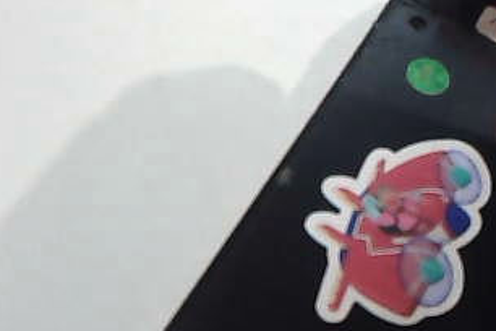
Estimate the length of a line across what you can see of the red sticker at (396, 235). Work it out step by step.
Actual size: about 3.3 cm
Opposite edges: (322, 245), (480, 224)
Size in pixels = sqrt((480 - 322)^2 + (245 - 224)^2) = 159 px
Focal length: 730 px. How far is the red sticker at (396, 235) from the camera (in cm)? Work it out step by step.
Distance = focal length * actual size / size in pixels = 730 * 3.3 / 159 = 15.2 cm
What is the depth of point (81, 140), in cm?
16.9
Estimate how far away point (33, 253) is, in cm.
15.6
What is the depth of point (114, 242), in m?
0.161
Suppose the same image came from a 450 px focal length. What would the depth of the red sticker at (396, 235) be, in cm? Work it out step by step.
Distance = focal length * actual size / size in pixels = 450 * 3.3 / 159 = 9.3 cm
